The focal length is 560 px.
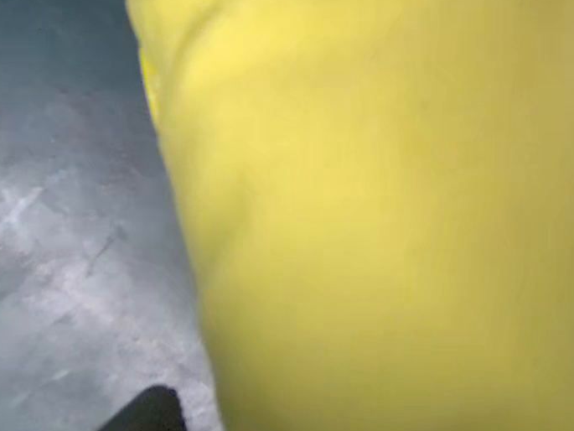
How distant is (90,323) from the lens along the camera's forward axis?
0.498ft

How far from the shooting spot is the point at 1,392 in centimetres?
15.6

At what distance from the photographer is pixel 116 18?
13.2cm

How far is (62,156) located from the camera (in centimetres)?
14.1

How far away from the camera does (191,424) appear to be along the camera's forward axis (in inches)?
6.27

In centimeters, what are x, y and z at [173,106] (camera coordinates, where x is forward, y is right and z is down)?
(8.8, -1.6, -1.5)

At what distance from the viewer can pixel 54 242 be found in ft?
0.481

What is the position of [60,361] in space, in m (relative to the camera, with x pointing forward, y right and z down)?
(0.154, -0.048, 0.029)

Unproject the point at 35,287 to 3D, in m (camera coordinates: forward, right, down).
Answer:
(0.149, -0.053, 0.013)

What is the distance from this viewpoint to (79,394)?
0.513 ft

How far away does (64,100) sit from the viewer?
5.41 inches

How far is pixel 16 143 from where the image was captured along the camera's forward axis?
140mm
